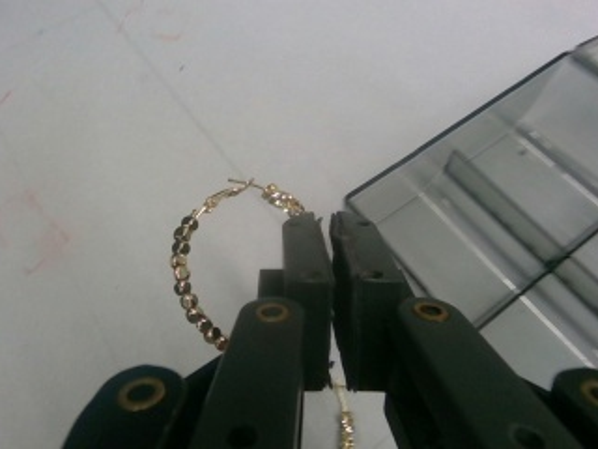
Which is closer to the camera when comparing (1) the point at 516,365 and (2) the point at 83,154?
(1) the point at 516,365

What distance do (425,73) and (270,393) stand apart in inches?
8.63

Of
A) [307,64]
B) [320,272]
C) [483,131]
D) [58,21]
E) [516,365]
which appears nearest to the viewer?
[320,272]

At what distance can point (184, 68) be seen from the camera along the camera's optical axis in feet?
0.779

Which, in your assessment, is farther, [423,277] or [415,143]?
[415,143]

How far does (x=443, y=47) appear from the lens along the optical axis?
238 mm

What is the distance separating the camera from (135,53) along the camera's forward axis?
0.245m

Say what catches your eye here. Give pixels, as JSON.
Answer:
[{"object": "gold beaded hoop earring", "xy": [195, 272]}]

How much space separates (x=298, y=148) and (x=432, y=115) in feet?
0.243

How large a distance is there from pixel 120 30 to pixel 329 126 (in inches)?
6.04

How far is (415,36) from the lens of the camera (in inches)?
9.55

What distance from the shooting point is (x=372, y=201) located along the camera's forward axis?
0.160 metres

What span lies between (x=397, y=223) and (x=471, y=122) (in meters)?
0.053

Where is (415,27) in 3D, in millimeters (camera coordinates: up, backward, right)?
(119, -246, 70)

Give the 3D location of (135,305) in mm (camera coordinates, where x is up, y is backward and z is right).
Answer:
(-36, -176, -72)

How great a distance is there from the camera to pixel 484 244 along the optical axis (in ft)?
0.591

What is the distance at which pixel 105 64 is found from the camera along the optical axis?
0.793ft

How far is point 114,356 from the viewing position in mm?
167
